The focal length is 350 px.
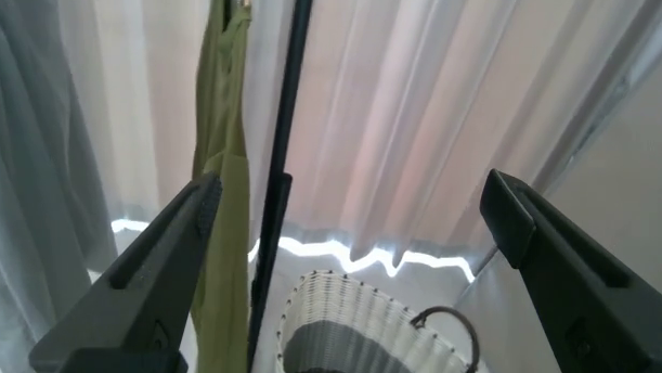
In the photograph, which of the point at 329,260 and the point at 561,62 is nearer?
the point at 561,62

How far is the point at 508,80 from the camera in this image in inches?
43.93

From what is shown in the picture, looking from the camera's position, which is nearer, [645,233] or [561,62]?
[645,233]

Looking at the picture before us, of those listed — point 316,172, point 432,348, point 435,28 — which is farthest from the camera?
point 316,172

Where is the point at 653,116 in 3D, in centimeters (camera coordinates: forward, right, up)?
(87.3, 81.0, 17.5)

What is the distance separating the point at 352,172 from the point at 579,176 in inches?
28.71

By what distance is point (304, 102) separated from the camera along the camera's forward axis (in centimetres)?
113.6

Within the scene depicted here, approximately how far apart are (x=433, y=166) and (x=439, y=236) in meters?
0.411

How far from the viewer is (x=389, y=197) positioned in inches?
54.99

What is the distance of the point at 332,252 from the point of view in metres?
1.520

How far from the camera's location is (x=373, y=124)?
1204mm

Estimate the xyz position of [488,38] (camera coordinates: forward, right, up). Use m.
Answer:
(1.044, 0.470, 0.442)

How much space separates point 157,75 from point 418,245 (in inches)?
48.59

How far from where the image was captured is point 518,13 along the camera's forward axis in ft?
3.269

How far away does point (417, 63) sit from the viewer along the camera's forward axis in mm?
1070

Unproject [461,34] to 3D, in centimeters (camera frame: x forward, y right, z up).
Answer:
(103.6, 38.6, 45.1)

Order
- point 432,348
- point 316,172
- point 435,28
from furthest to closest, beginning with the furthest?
point 316,172, point 435,28, point 432,348

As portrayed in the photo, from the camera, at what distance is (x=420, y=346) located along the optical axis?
2.345 feet

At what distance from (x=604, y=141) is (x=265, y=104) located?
0.997 m

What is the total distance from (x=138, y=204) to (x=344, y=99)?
33.83 inches

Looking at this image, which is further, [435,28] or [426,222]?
[426,222]

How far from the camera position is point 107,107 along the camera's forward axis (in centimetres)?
107.8

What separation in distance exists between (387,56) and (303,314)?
30.50 inches
